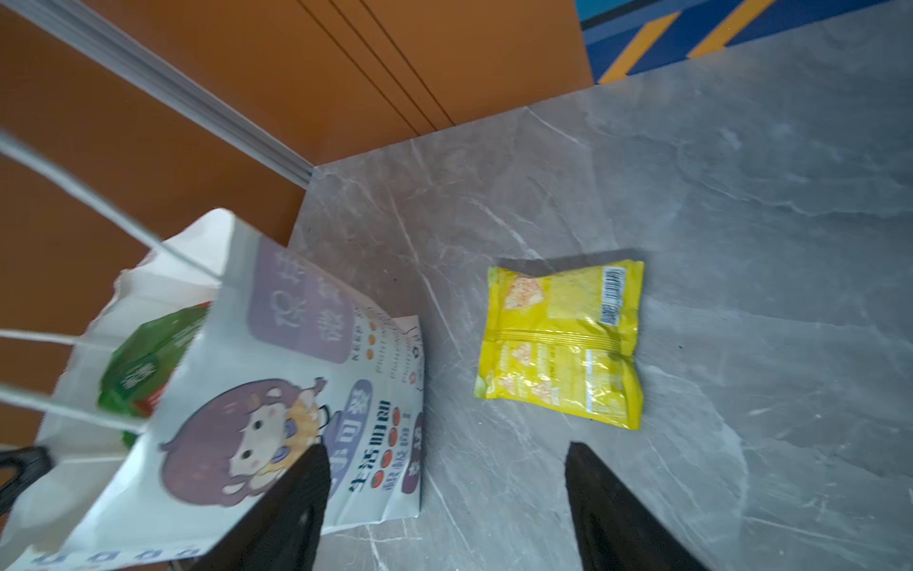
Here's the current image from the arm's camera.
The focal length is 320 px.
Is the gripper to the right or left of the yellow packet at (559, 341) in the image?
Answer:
Left
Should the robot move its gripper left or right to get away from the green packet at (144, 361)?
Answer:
Right
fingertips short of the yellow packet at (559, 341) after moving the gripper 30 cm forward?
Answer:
No
